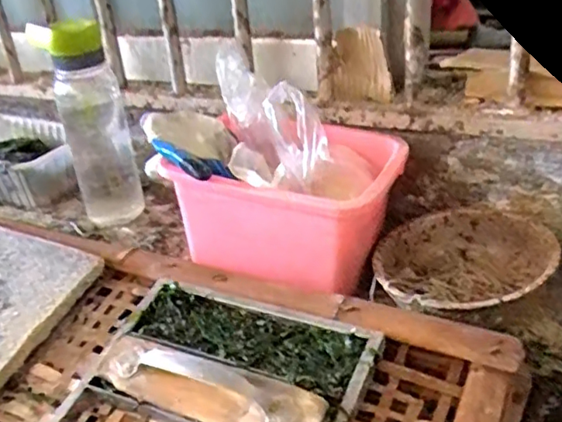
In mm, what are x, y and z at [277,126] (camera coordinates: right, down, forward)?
(-4, -91, 646)

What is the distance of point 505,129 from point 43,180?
686mm

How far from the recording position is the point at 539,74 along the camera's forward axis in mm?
678

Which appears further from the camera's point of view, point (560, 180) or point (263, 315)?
point (560, 180)

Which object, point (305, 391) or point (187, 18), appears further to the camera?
point (187, 18)

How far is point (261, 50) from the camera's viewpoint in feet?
2.776

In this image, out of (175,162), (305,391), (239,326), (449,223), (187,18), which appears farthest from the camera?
(187,18)

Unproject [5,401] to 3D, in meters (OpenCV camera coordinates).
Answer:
(-0.271, 0.187, 0.591)

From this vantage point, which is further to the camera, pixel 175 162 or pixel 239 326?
pixel 175 162

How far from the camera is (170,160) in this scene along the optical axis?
712mm

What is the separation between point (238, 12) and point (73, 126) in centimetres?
28.8

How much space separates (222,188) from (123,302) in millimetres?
171

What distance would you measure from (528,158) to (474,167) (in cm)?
6.5

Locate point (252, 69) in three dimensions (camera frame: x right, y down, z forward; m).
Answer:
(-0.039, -0.194, 0.826)

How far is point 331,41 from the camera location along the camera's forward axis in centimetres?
77.5

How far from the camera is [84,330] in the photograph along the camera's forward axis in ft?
2.119

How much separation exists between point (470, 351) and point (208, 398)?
8.84 inches

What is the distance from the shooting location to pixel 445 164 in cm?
76.6

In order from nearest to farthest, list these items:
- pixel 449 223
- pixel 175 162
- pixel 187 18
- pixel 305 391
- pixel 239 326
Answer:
1. pixel 305 391
2. pixel 239 326
3. pixel 175 162
4. pixel 449 223
5. pixel 187 18

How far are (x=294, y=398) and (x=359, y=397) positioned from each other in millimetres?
53

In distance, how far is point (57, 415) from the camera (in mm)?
544

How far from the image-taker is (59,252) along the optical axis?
725 millimetres

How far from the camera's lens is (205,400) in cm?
50.6
